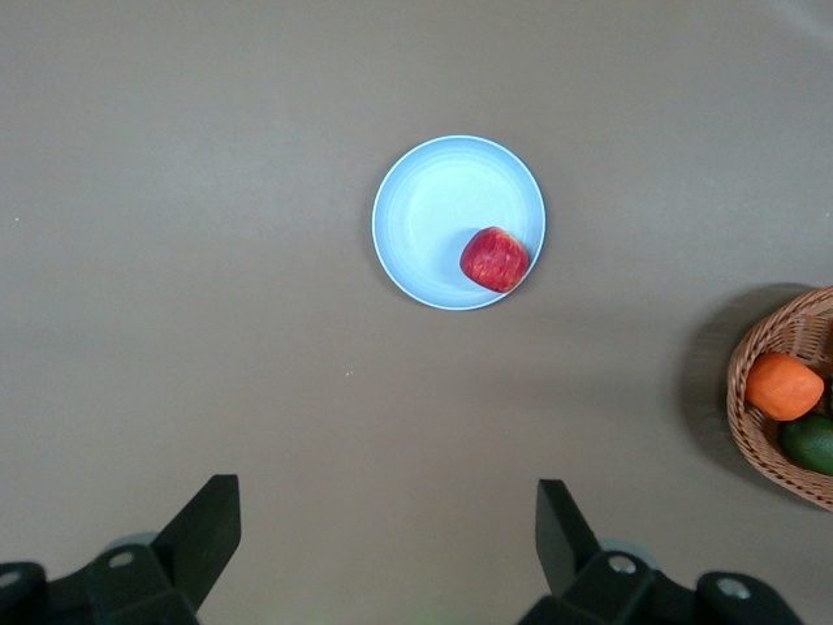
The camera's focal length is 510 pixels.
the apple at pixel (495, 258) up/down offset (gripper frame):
up: 9.3 cm
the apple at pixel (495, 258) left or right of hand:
right
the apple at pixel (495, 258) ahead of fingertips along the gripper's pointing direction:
40.4 cm
